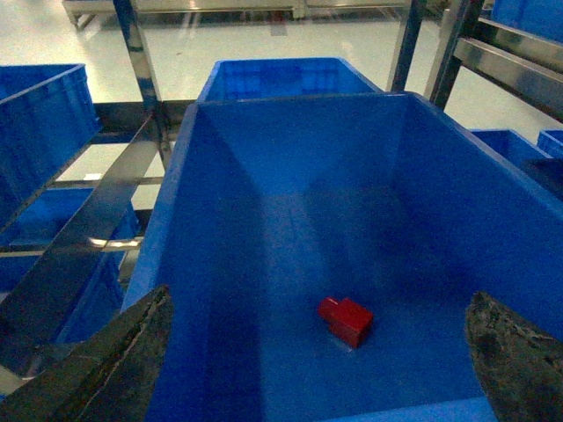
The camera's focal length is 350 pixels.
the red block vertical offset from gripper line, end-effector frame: 21 centimetres down
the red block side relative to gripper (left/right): Right
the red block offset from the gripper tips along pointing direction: 19 centimetres
